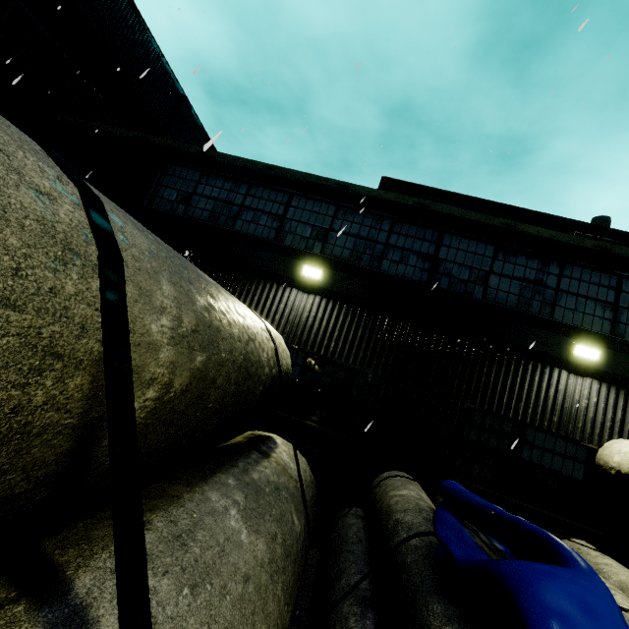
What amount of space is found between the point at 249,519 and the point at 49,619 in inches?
60.9

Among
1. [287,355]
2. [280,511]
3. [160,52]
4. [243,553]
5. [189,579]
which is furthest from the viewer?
[160,52]

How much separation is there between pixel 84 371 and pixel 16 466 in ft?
1.10

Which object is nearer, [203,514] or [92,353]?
[92,353]

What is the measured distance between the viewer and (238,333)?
2.88m

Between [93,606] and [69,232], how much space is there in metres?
1.51

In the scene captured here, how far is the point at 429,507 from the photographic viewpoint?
179 inches

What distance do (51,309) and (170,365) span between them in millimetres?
765

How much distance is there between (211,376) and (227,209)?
7.00m

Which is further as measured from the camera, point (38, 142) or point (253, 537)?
point (253, 537)

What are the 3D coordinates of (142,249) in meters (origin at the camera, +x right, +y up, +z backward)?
(-0.93, 0.35, -1.69)

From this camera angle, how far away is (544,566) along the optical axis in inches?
87.9

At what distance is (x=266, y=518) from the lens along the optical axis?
278 centimetres

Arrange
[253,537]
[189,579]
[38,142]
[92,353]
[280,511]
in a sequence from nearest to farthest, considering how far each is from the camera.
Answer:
[92,353]
[38,142]
[189,579]
[253,537]
[280,511]

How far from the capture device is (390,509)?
455cm

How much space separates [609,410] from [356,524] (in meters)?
5.50

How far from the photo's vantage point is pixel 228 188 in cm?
844

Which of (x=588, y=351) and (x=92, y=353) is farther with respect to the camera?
(x=588, y=351)

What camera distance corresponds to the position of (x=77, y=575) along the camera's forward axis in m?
1.38

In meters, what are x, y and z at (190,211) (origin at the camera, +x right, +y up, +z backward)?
(-3.32, 2.74, -8.40)

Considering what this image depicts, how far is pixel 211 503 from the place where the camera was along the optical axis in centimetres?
242

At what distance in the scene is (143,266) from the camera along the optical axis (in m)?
1.61

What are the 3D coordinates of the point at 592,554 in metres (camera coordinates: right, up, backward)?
(4.57, -3.95, -5.17)
